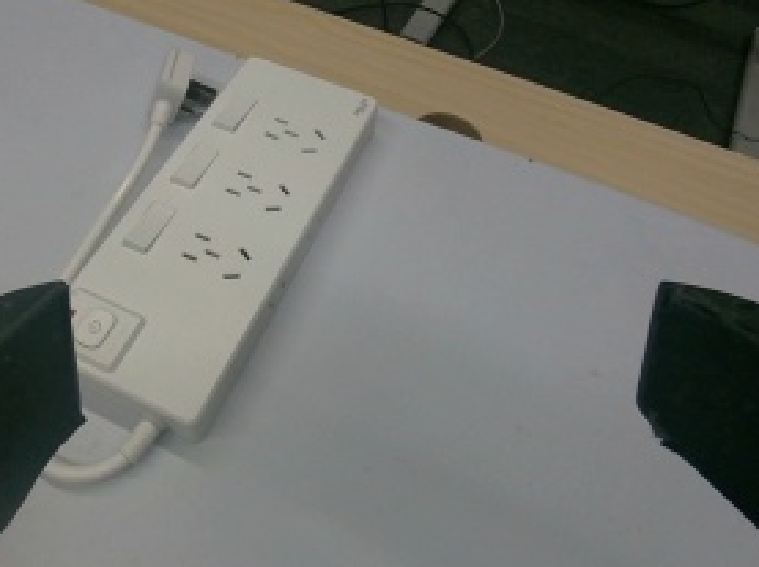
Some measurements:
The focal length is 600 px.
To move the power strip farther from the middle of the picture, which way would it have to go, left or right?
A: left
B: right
A
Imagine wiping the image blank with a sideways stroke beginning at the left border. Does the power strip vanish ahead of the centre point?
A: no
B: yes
B
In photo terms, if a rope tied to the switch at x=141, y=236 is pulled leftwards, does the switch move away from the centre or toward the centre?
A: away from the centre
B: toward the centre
A
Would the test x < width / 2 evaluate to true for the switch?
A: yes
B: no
A
